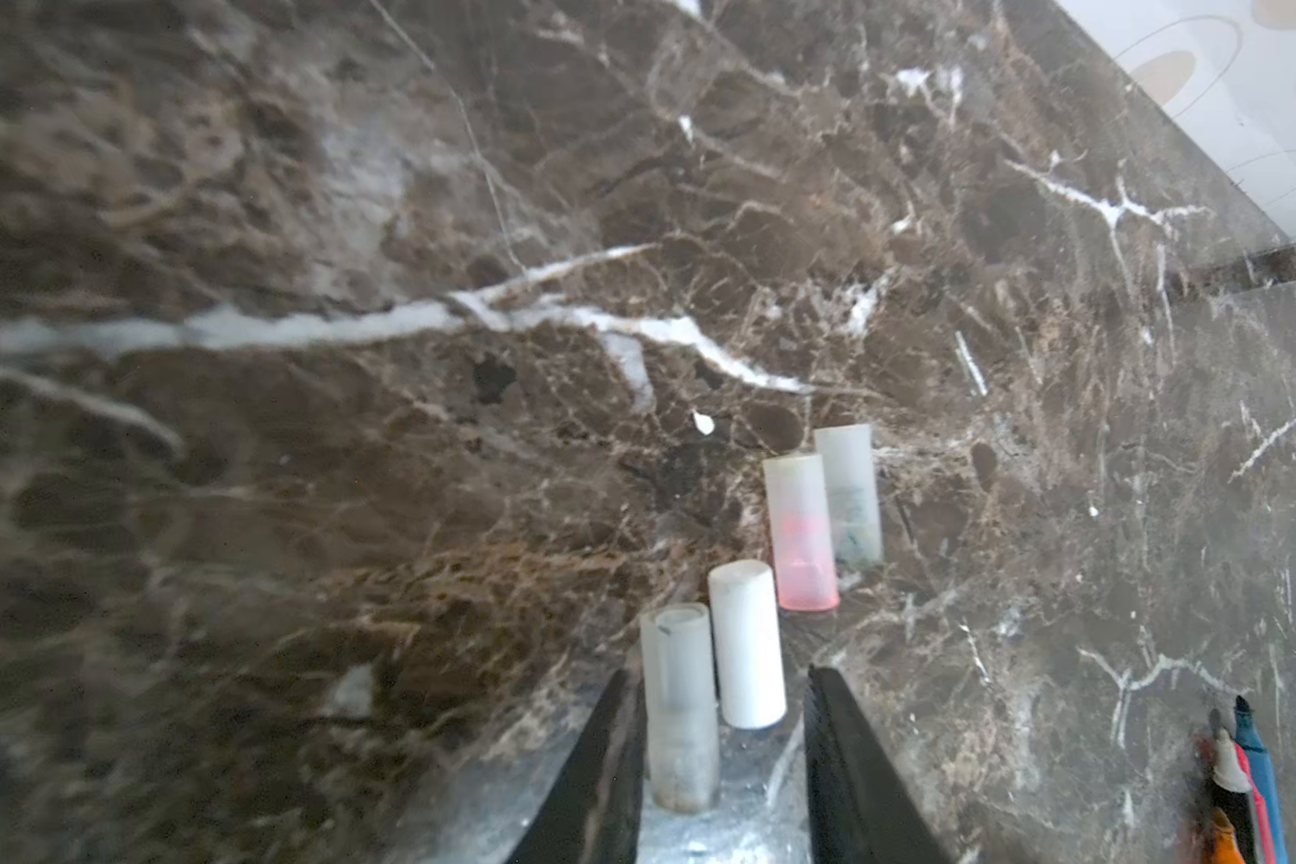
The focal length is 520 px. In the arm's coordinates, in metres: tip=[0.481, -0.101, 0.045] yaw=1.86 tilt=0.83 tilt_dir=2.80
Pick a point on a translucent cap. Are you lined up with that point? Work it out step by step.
Translucent cap: at (681, 713)
Going straight down, the gripper lands at: (681, 673)
Error right in the picture ≈ 0.001 m
Error up in the picture ≈ -0.009 m
Picture right, in the arm's axes = (cos(yaw), sin(yaw)) = (cos(1.86), sin(1.86)) = (-0.285, 0.958)
Picture up, in the arm's axes = (-sin(yaw), cos(yaw)) = (-0.958, -0.285)
Move = error right × picture right + error up × picture up = 0.001 × (-0.285, 0.958) + (-0.009) × (-0.958, -0.285) = (0.008, 0.004) m
Target = tip + move = (0.481, -0.101) + (0.008, 0.004) = (0.489, -0.097) m
Length of the move = √(0.008² + 0.004²) = 0.009 m
Lined up (within 0.02 m)? 0.009 < 0.02, so yes
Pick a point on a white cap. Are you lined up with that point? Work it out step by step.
White cap: at (746, 646)
Going straight down, the gripper lands at: (681, 673)
Error right in the picture ≈ 0.014 m
Error up in the picture ≈ 0.003 m
Picture right, in the arm's axes = (cos(yaw), sin(yaw)) = (cos(1.86), sin(1.86)) = (-0.285, 0.958)
Picture up, in the arm's axes = (-sin(yaw), cos(yaw)) = (-0.958, -0.285)
Move = error right × picture right + error up × picture up = 0.014 × (-0.285, 0.958) + 0.003 × (-0.958, -0.285) = (-0.007, 0.013) m
Target = tip + move = (0.481, -0.101) + (-0.007, 0.013) = (0.474, -0.088) m
Length of the move = √((-0.007)² + 0.013²) = 0.015 m
Lined up (within 0.02 m)? 0.015 < 0.02, so yes
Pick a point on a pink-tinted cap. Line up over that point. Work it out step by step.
Pink-tinted cap: at (802, 533)
Going straight down, the gripper lands at: (681, 673)
Error right in the picture ≈ 0.034 m
Error up in the picture ≈ 0.025 m
Picture right, in the arm's axes = (cos(yaw), sin(yaw)) = (cos(1.86), sin(1.86)) = (-0.285, 0.958)
Picture up, in the arm's axes = (-sin(yaw), cos(yaw)) = (-0.958, -0.285)
Move = error right × picture right + error up × picture up = 0.034 × (-0.285, 0.958) + 0.025 × (-0.958, -0.285) = (-0.034, 0.025) m
Target = tip + move = (0.481, -0.101) + (-0.034, 0.025) = (0.447, -0.076) m
Length of the move = √((-0.034)² + 0.025²) = 0.042 m
Lined up before moving (within 0.02 m)? 0.042 ≥ 0.02, so no
